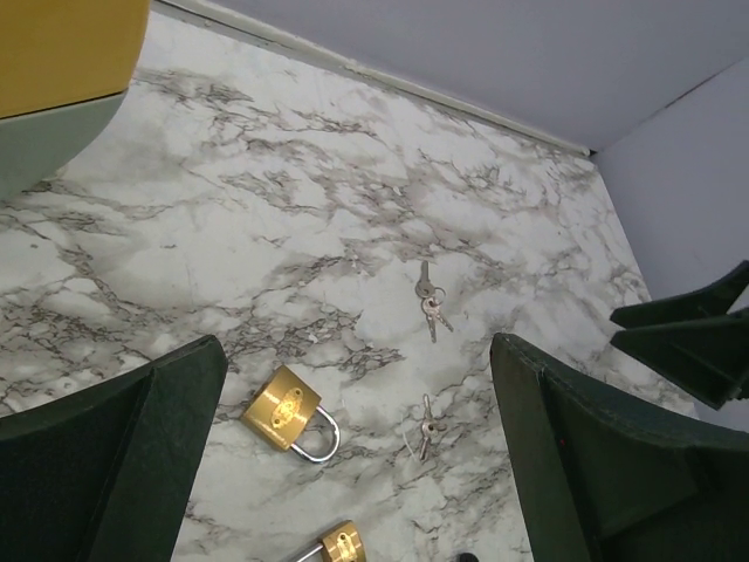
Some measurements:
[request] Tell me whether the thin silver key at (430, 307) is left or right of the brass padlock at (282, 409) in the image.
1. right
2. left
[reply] 1
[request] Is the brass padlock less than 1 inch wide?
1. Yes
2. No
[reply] 2
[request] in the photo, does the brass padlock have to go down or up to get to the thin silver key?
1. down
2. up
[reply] 2
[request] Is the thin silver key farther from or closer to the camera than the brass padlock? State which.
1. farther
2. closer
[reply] 1
